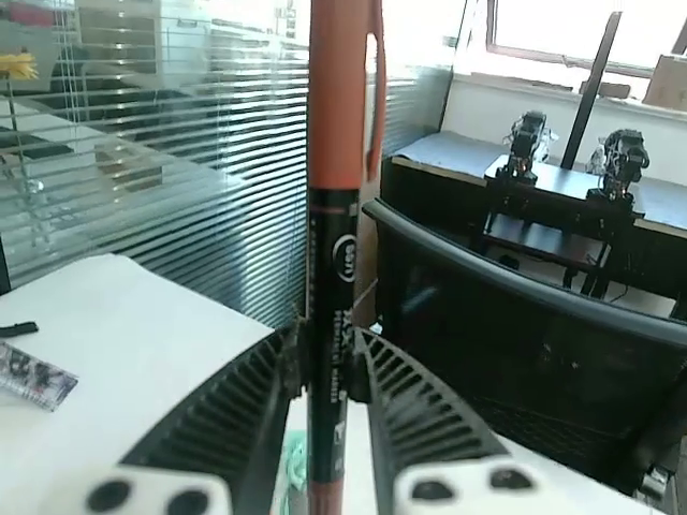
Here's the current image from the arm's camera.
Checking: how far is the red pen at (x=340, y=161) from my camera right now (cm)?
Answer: 11.5 centimeters
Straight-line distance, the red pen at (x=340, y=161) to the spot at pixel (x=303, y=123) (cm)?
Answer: 118.3 centimeters
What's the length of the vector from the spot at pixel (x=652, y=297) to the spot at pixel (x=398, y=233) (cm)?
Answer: 166.4 centimeters
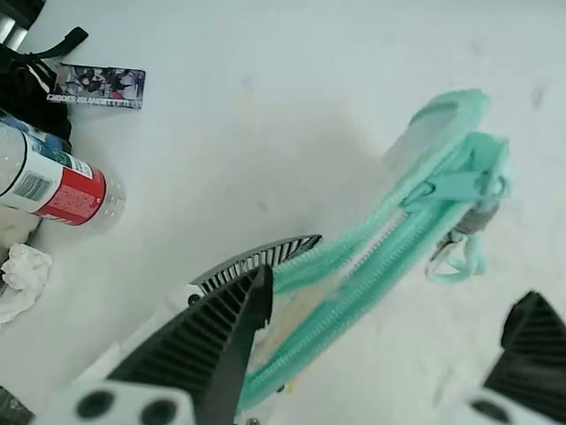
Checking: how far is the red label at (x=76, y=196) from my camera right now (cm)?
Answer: 35.8 centimeters
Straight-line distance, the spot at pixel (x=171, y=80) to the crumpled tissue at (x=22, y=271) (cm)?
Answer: 25.4 centimeters
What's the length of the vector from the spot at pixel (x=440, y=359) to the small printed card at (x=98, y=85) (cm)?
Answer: 43.7 centimeters
